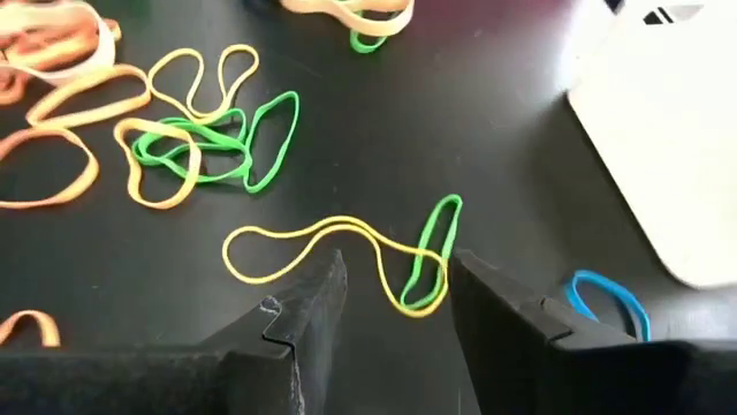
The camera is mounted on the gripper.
What translation of the gripper, in its own frame, lands the fingertips on the strap at (21, 136)? Answer in cm. Move 22.3cm left, 1.5cm up and 13.2cm forward.
